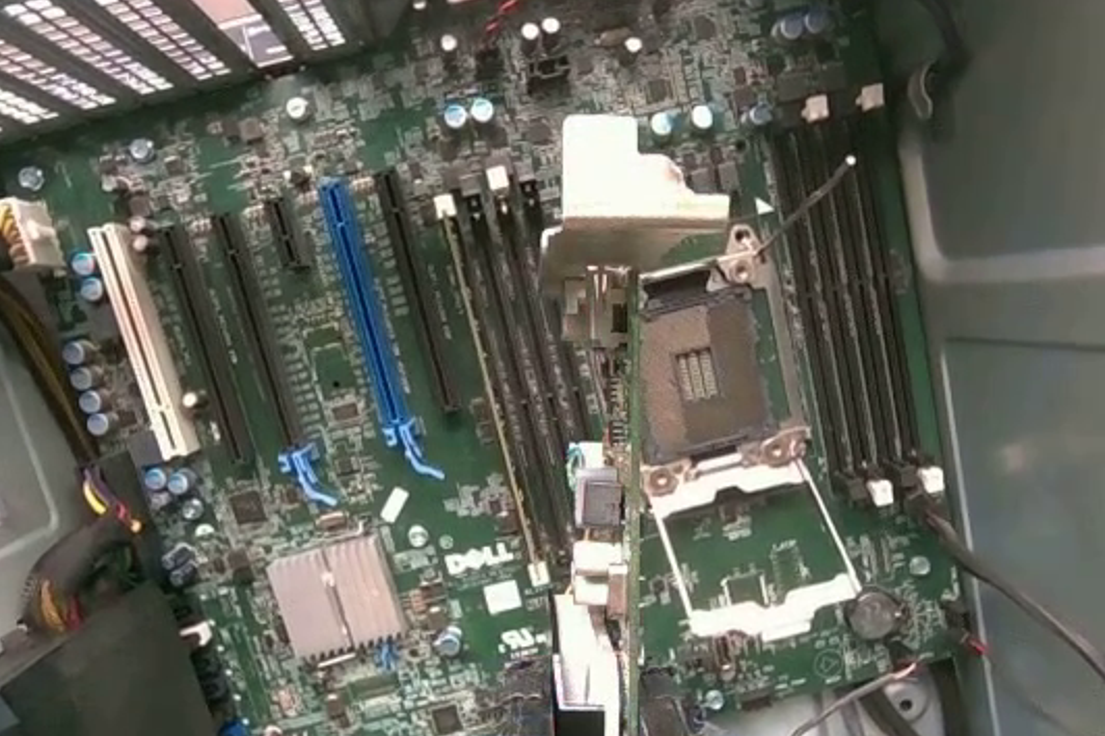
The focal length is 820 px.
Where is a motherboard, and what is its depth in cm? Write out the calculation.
Pixel: (370, 431)
Edges: (131, 456), (911, 281)
Apparent size = sqrt((911 - 131)^2 + (456 - 281)^2) = 799 px
Real size: about 30.7 cm
Depth = focal length * real size / apparent size = 820 * 30.7 / 799 = 31.5 cm
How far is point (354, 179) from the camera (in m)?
0.300
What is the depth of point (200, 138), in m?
0.295
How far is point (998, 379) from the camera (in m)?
0.281
